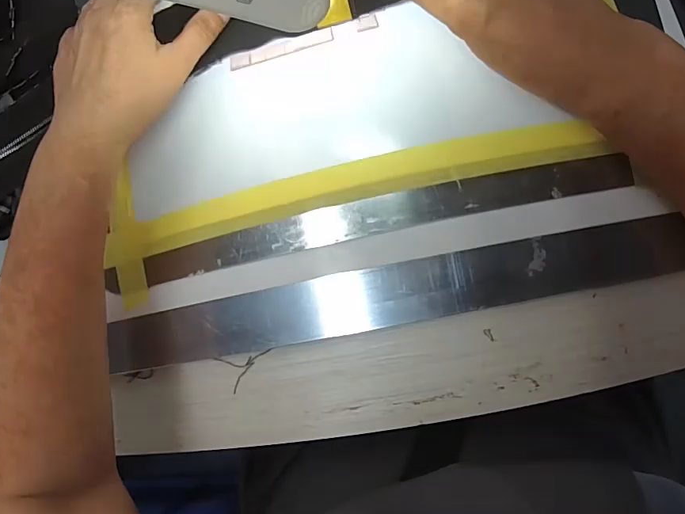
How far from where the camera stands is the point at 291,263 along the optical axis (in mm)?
294

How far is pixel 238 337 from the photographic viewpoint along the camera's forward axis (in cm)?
35.4

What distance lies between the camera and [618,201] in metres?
0.25

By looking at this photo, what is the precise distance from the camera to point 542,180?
0.26 m

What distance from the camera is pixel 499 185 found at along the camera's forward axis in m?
0.27

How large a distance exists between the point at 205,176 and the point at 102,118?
0.08 metres

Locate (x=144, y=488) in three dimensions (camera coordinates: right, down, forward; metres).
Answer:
(-0.304, 0.339, 0.629)

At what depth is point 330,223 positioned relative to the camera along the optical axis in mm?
288

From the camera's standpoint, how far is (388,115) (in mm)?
280

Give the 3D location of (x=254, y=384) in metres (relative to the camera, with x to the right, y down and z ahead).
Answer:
(-0.058, 0.083, 0.309)

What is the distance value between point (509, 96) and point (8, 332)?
0.31 m

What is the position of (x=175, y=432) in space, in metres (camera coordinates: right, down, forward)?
(-0.123, 0.125, 0.323)

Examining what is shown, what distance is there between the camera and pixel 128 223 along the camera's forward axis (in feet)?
1.03

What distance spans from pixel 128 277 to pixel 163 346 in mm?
75

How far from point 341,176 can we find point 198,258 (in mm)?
105

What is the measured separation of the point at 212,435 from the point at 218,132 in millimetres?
204

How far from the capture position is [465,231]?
10.82 inches
